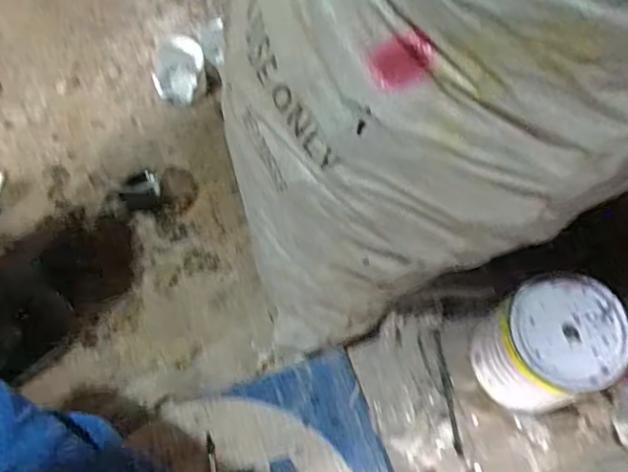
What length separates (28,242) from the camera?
68.0 cm

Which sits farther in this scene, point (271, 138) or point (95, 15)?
point (95, 15)

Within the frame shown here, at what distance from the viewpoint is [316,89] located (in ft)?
1.432

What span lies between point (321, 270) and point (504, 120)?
0.238m

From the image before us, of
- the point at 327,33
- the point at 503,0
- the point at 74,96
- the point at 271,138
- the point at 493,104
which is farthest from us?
the point at 74,96

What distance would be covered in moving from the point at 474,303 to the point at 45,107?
56.2 centimetres

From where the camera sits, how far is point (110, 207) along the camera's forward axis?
0.718 metres

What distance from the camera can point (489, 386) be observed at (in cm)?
65.3

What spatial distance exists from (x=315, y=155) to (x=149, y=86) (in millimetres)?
385

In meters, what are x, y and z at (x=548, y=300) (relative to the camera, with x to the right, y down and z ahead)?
(0.209, 0.057, 0.572)

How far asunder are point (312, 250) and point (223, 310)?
0.164 metres

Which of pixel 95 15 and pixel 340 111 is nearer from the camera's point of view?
pixel 340 111

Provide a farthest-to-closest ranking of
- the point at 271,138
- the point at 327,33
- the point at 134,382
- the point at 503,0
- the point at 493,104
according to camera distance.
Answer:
the point at 134,382, the point at 271,138, the point at 327,33, the point at 493,104, the point at 503,0

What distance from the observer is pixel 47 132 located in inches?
29.01

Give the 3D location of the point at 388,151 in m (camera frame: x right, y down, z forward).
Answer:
(0.051, -0.058, 0.433)

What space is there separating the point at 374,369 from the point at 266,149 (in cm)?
25.5

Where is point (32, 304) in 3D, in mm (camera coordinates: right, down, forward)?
(-299, 73, 654)

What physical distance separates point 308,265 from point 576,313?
0.244 meters

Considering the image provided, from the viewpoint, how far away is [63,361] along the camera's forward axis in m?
0.635

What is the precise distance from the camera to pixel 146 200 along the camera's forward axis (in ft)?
2.376

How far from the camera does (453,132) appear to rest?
0.407 metres

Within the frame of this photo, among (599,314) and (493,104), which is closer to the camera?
(493,104)

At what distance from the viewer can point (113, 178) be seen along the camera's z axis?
73.2 centimetres
